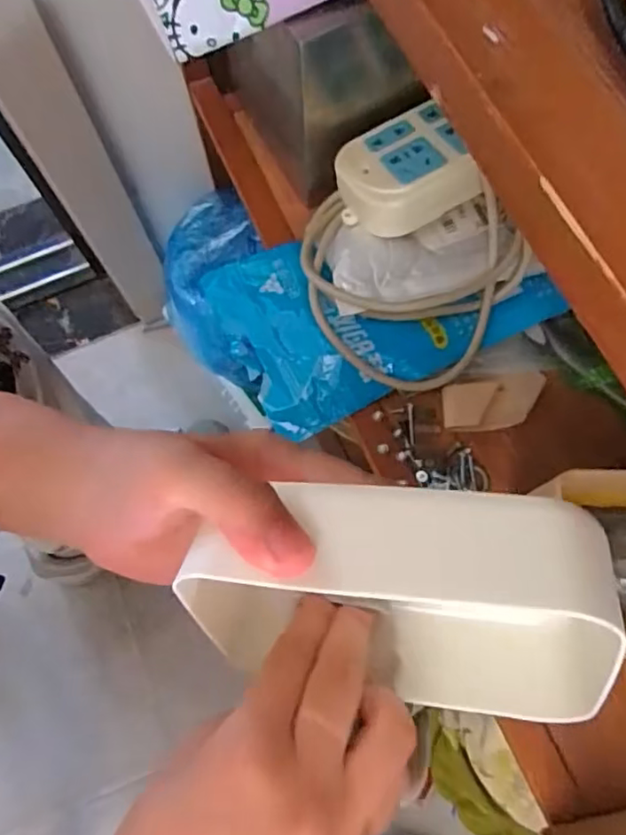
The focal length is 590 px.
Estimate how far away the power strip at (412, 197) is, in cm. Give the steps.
Endpoints: (340, 149), (474, 358)
Real span ~ 16.7 cm
Apparent span = sqrt((474 - 340)**2 + (358 - 149)**2) = 248 px
Distance from the camera = focal length * real span / apparent span = 590 * 16.7 / 248 = 39.7 cm
